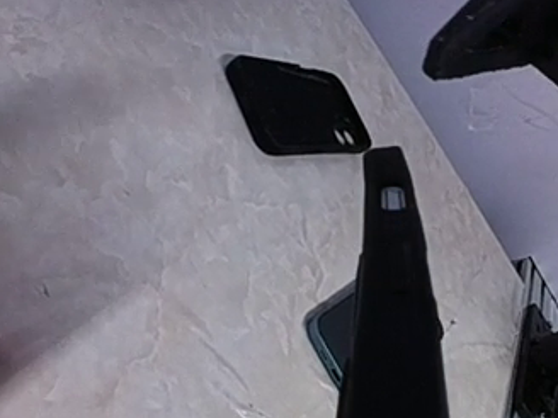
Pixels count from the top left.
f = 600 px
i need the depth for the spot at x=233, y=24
446 millimeters

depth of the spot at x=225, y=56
415 millimeters

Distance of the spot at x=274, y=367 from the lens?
309 millimeters

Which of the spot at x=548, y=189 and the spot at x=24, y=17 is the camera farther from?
the spot at x=548, y=189

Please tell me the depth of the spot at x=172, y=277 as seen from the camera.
286 millimeters

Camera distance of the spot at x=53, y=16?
297 millimeters

